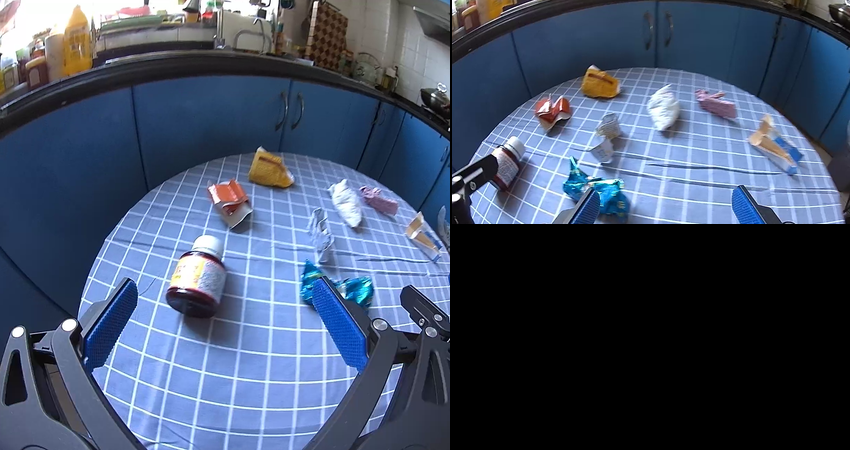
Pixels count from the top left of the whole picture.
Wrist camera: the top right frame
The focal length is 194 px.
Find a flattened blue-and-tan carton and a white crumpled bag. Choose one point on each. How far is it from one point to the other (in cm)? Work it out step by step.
Flattened blue-and-tan carton: pixel (776, 146), depth ≈ 22.8 cm
White crumpled bag: pixel (664, 108), depth ≈ 27.1 cm
Difference in the image plane ≈ 15.8 cm
Depth difference = 27.1 - 22.8 = 4.3 cm
Distance = √(difference in the image plane² + depth difference²) = √(15.8² + 4.3²) = 16.4 cm
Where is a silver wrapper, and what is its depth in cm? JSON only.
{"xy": [605, 140], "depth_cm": 21.7}
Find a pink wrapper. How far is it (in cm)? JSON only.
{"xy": [716, 105], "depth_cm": 28.8}
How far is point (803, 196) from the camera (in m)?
0.199
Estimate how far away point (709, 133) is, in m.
0.273
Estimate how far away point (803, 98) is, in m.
1.117
